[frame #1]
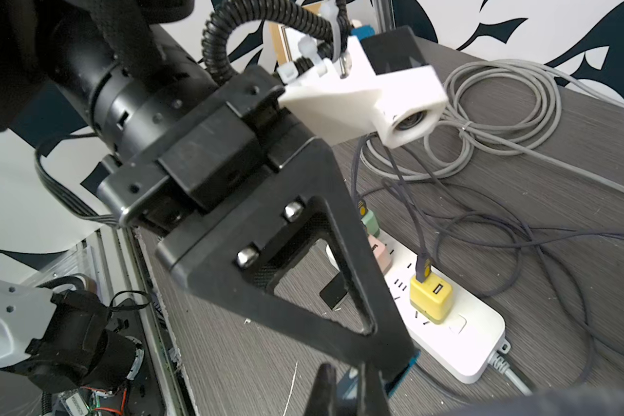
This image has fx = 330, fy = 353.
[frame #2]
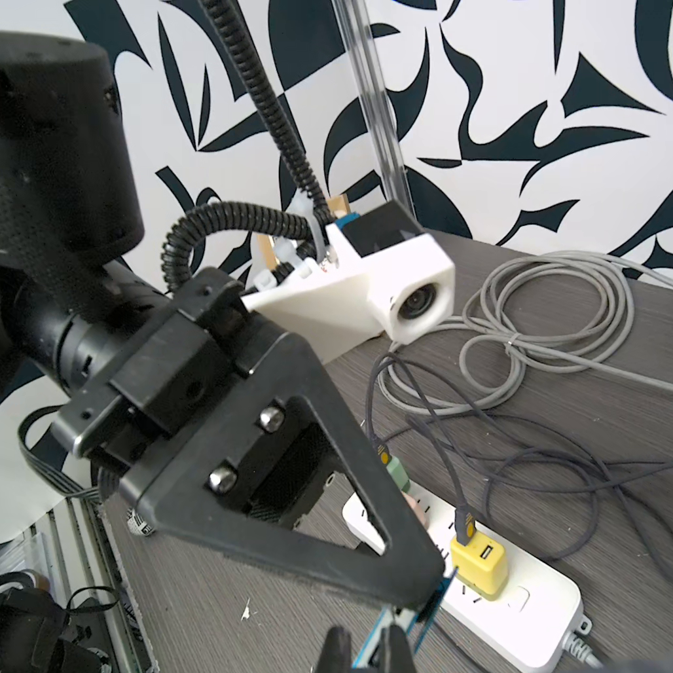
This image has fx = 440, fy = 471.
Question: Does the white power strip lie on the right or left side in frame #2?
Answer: Right

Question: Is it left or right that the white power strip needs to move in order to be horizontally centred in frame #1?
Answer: Left

